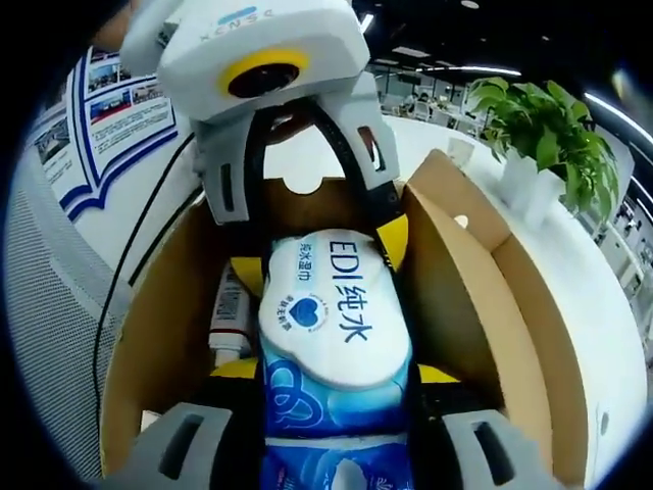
What's the range from the camera to the surface at column 483, row 107? No need to be exact. Write numbers in words. Twenty-eight centimetres
What's the range from the camera to the surface at column 213, row 144? No need to be exact. Write numbers in words. Nine centimetres
What's the range from the camera to the surface at column 375, row 299? No need to be exact. Write numbers in words. Eleven centimetres
What's the range from the camera to the surface at column 394, row 433? No need to be exact. Write numbers in words. Seven centimetres
What's the range from the camera to the surface at column 352, row 240? No need to be exact. Write numbers in words. Fourteen centimetres
